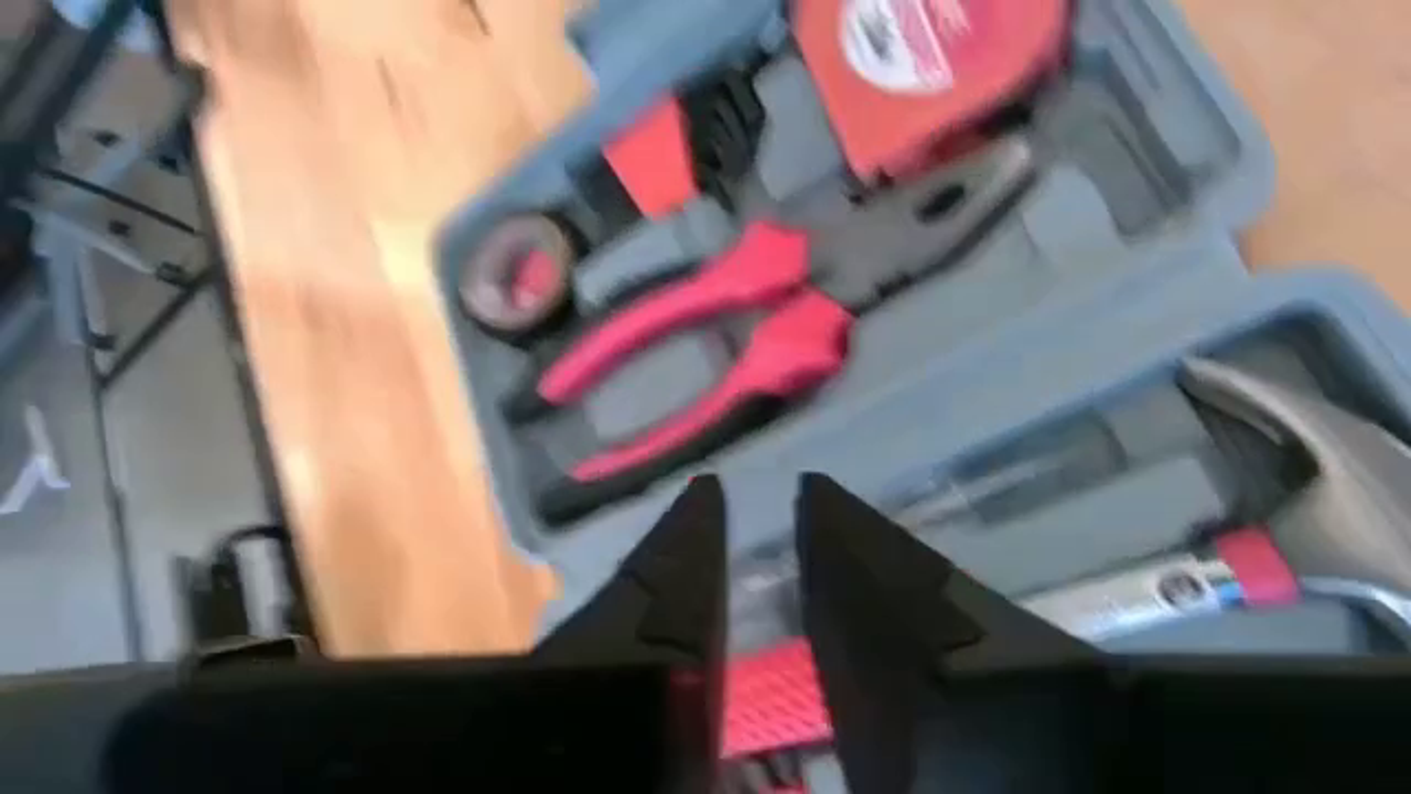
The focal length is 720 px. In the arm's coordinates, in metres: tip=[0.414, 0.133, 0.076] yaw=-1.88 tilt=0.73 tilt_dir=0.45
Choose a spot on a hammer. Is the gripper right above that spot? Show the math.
Hammer: at (1350, 490)
Spot straight below the gripper: (882, 515)
Gap right in the image ≈ 0.079 m
Gap up in the image ≈ 0.004 m
Image right, in the arm's axes = (cos(yaw), sin(yaw)) = (cos(-1.88), sin(-1.88)) = (-0.304, -0.953)
Image up, in the arm's axes = (-sin(yaw), cos(yaw)) = (0.953, -0.304)
Move = gap right × image right + gap up × image up = 0.079 × (-0.304, -0.953) + 0.004 × (0.953, -0.304) = (-0.020, -0.077) m
New position = tip + move = (0.414, 0.133) + (-0.020, -0.077) = (0.394, 0.056) m
Length of the move = √((-0.020)² + (-0.077)²) = 0.080 m
Lined up (within 0.02 m)? 0.080 ≥ 0.02, so no
